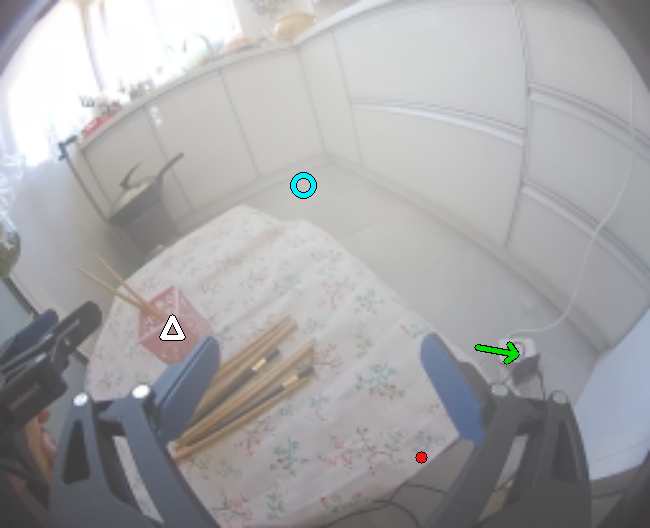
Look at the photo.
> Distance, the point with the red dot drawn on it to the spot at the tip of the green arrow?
approx. 378 mm
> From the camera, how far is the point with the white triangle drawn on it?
approx. 251 mm
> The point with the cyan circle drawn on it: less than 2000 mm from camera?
yes
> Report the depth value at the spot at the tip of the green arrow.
approx. 385 mm
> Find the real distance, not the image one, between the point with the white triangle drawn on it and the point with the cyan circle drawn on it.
approx. 1140 mm
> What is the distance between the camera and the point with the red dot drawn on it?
approx. 176 mm
